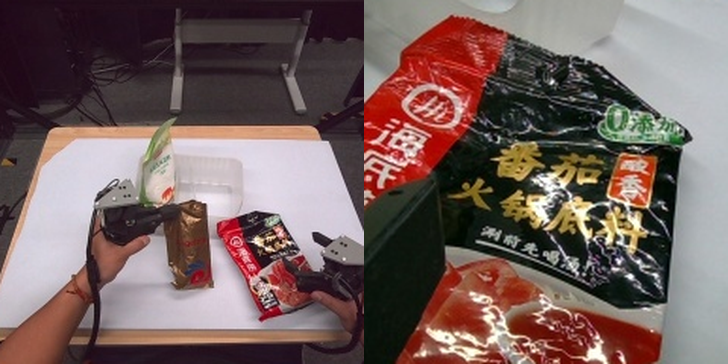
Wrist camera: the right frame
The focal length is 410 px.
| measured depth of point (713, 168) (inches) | 8.5 |
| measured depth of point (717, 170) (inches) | 8.4 |
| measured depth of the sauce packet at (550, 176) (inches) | 6.7 |
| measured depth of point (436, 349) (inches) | 4.4 |
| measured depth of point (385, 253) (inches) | 2.7 |
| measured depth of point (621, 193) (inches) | 6.4 |
